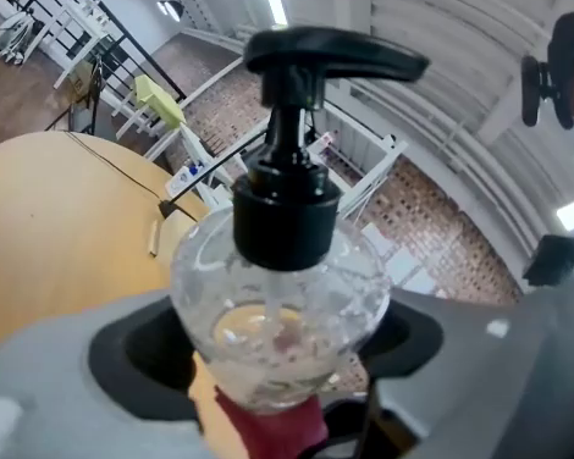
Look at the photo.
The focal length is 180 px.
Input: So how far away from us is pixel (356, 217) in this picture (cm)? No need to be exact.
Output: About 157 centimetres.
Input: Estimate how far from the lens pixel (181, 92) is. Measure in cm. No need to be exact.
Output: About 209 centimetres.
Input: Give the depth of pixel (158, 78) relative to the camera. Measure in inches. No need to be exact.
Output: About 87 inches.
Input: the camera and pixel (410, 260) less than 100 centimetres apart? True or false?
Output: False.
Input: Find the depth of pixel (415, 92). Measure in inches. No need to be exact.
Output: About 51 inches.
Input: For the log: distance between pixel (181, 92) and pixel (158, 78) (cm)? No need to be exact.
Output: About 98 centimetres.
